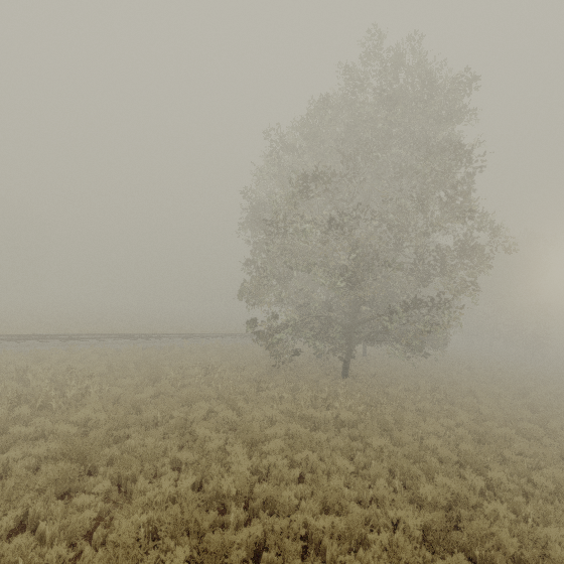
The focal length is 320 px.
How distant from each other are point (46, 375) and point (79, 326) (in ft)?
68.5

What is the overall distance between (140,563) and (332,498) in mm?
3611

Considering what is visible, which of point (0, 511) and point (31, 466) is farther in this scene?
point (31, 466)

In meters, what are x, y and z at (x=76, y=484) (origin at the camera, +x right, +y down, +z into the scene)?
(-4.27, 4.21, 6.80)

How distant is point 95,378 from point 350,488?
10.6 m

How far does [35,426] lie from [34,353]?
10.2 meters

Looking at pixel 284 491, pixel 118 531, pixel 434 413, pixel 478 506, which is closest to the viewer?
pixel 118 531

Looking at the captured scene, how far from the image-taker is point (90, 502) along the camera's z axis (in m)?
6.19

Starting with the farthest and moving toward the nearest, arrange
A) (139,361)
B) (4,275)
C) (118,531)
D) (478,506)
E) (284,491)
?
(4,275), (139,361), (478,506), (284,491), (118,531)

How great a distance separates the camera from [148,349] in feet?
70.3

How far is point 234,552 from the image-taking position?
506 cm

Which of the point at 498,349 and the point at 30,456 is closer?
the point at 30,456

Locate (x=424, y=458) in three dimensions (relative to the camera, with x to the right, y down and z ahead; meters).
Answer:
(4.12, 5.11, 9.29)

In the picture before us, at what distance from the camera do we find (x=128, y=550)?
191 inches

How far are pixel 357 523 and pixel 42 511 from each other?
563cm

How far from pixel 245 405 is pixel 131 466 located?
4.77 meters

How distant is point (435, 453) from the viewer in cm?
986

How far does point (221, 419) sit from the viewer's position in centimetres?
1063

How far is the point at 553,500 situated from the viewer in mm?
7685

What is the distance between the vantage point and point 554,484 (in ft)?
25.8

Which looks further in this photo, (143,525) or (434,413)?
(434,413)
